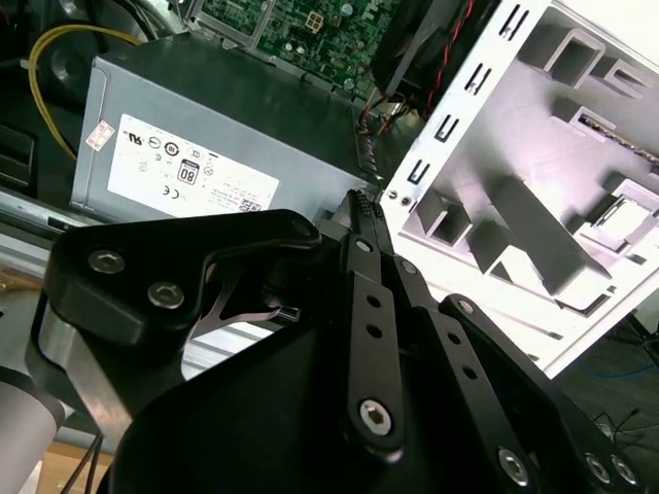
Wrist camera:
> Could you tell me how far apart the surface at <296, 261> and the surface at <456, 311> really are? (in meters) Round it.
Straight line: 0.05 m.
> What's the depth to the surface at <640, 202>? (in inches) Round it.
Close to 14 in.
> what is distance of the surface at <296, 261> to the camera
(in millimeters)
Depth: 117 mm.
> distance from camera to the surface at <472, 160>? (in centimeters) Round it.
Maybe 35 cm.
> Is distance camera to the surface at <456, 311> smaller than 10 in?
yes
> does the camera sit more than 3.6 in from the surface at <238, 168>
yes
